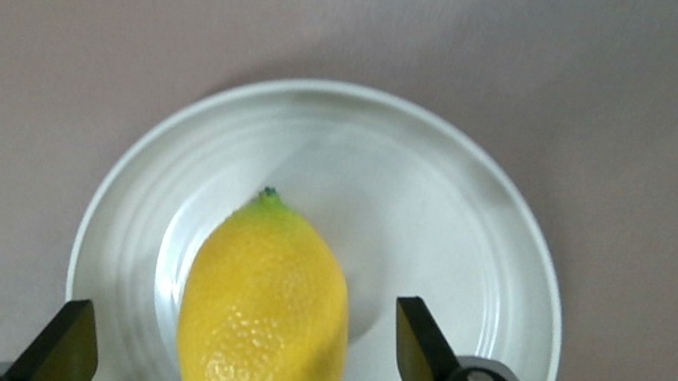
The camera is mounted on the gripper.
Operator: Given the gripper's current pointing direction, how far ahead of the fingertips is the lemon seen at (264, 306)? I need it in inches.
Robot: 0.4
